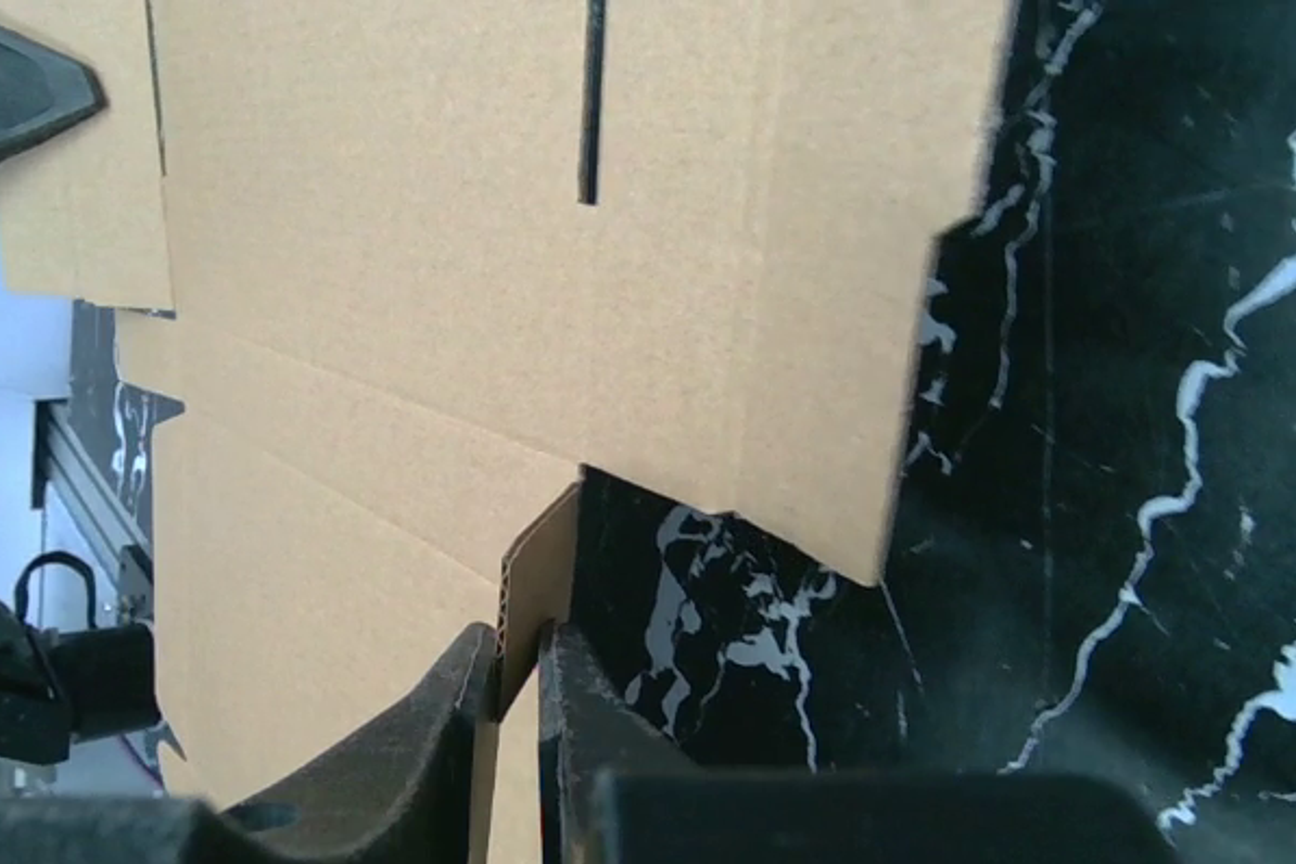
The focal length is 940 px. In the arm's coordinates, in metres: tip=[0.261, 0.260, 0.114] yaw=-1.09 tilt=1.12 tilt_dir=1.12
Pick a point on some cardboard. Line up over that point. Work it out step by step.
Cardboard: pixel (450, 335)
Where the gripper would land: (863, 588)
Gap right in the picture ~ -0.064 m
Gap up in the picture ~ 0.058 m
Picture right, in the arm's axes = (cos(yaw), sin(yaw)) = (cos(-1.09), sin(-1.09)) = (0.462, -0.887)
Picture up, in the arm's axes = (-sin(yaw), cos(yaw)) = (0.887, 0.462)
Move = gap right * picture right + gap up * picture up = -0.064 * (0.462, -0.887) + 0.058 * (0.887, 0.462) = (0.022, 0.084) m
Goal = tip + move = (0.261, 0.260) + (0.022, 0.084) = (0.283, 0.344) m
Length of the move = sqrt(0.022**2 + 0.084**2) = 0.087 m
Lined up before the move (within 0.02 m)? 0.087 >= 0.02, so no
